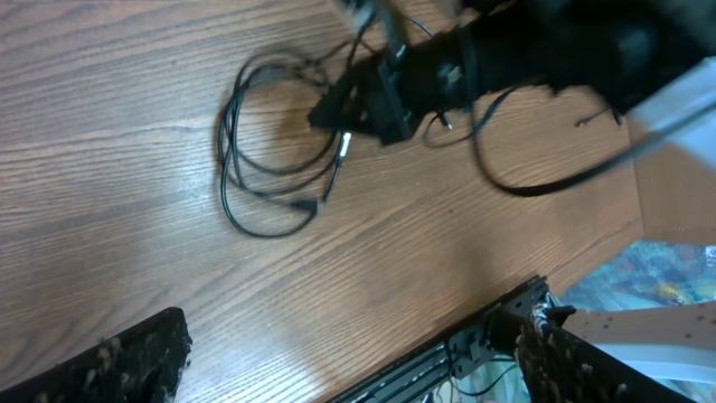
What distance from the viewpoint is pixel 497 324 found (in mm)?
548

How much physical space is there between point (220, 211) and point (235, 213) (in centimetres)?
1.6

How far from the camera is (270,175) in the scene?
424 millimetres

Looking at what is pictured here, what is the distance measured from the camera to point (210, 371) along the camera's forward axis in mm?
390

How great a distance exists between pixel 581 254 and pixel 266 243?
24.93 inches

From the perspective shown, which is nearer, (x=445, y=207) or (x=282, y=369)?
(x=282, y=369)

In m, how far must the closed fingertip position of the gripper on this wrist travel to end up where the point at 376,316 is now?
0.415

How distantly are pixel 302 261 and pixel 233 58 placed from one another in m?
0.246

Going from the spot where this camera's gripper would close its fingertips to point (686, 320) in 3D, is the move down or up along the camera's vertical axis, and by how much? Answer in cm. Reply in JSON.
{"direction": "down", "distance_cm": 6.6}

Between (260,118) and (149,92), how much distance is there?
113mm

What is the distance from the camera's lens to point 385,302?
19.65 inches

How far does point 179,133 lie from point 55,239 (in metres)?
0.147

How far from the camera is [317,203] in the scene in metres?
0.452

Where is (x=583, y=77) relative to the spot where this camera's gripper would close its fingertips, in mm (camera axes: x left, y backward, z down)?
(-130, -112, -105)

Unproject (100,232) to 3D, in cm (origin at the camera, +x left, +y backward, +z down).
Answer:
(24.7, -34.4, 2.9)

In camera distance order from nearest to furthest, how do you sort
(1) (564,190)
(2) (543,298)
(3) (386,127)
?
(3) (386,127)
(2) (543,298)
(1) (564,190)

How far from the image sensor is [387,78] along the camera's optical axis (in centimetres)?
27.7

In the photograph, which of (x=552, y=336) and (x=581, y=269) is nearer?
(x=552, y=336)

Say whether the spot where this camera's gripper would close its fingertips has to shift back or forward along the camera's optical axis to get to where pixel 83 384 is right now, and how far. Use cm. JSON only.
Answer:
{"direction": "back", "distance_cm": 3.5}

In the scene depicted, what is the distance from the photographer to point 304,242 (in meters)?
0.444

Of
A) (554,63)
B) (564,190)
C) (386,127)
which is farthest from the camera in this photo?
(564,190)

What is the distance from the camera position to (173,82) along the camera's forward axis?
1.235 feet

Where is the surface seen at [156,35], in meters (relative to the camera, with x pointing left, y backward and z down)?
(0.208, -0.369, -0.171)

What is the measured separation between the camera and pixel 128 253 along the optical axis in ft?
1.165

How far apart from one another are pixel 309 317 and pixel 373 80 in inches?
11.69

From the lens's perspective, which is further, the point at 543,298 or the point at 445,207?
the point at 543,298

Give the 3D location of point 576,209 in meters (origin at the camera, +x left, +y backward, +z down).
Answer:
(-0.432, -0.718, 0.016)
